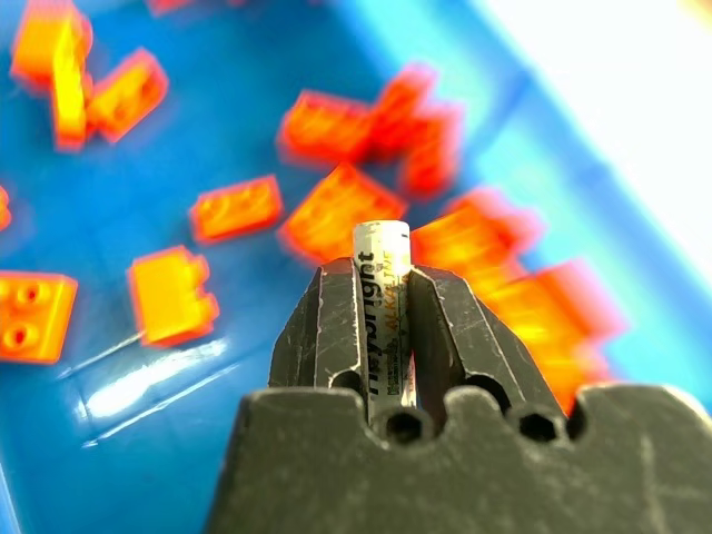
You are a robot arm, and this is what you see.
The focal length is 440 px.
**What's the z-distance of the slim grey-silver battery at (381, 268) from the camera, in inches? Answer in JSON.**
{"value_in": 4.1}

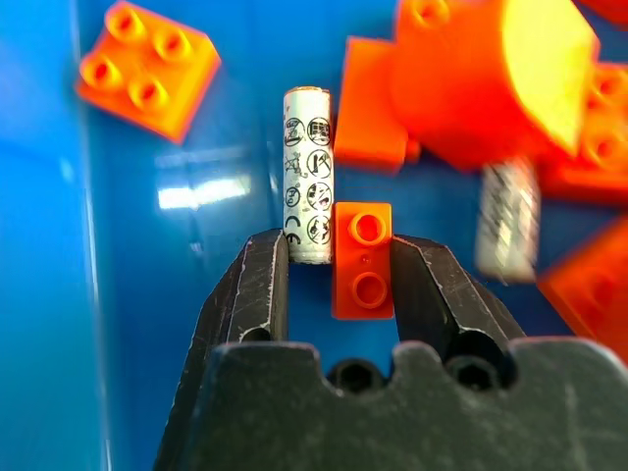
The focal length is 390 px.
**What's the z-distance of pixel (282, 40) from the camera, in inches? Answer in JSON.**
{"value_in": 4.8}

